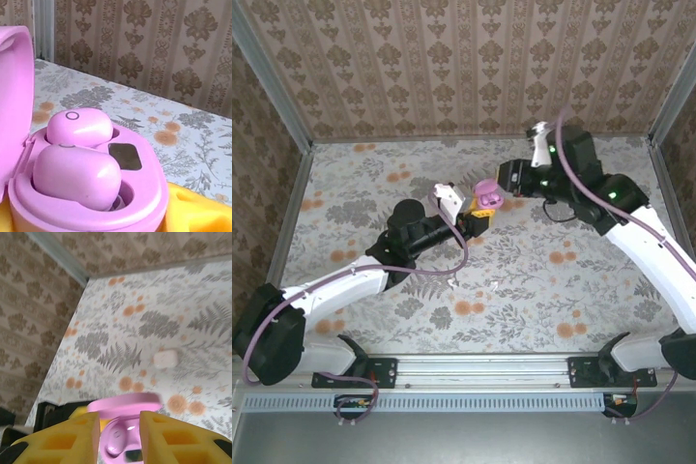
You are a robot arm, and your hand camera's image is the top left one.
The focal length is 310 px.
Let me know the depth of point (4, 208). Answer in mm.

Roughly 75 millimetres.

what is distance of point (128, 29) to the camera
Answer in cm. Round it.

Roughly 71 centimetres.

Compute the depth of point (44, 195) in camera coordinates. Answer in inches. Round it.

Roughly 3 inches.

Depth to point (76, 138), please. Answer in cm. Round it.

Roughly 9 centimetres.

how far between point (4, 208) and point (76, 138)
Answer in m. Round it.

Roughly 0.03 metres.

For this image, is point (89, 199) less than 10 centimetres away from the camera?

Yes.

